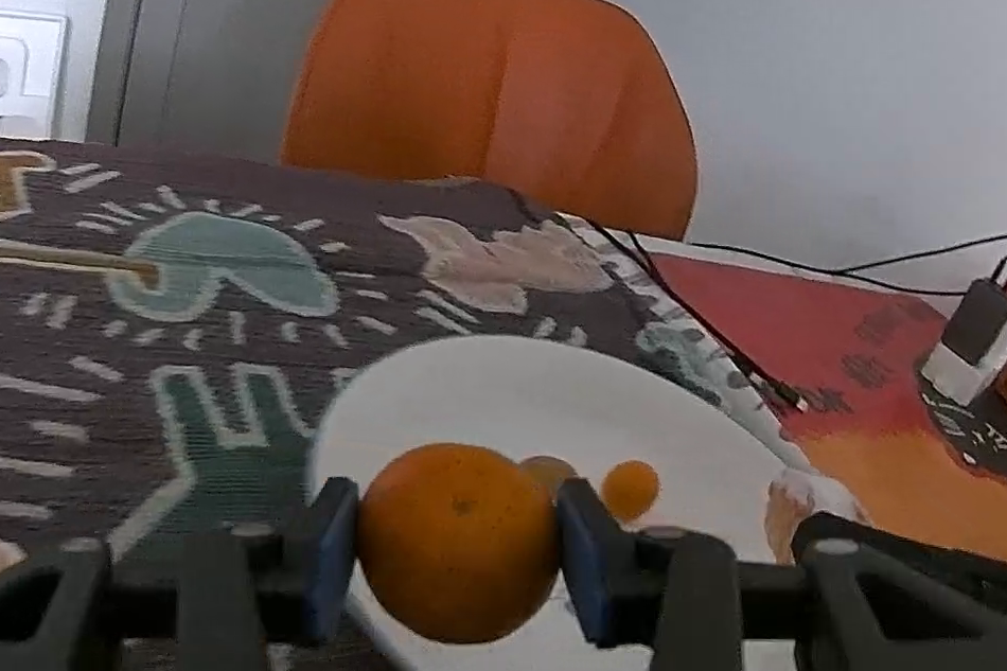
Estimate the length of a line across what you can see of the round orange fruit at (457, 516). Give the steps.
Real size ≈ 3.5 cm
Endpoints: (457, 444), (457, 645)
Size in pixels = 645 - 444 = 201 px
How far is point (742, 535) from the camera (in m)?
0.30
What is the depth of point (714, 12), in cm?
118.0
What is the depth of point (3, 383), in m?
0.26
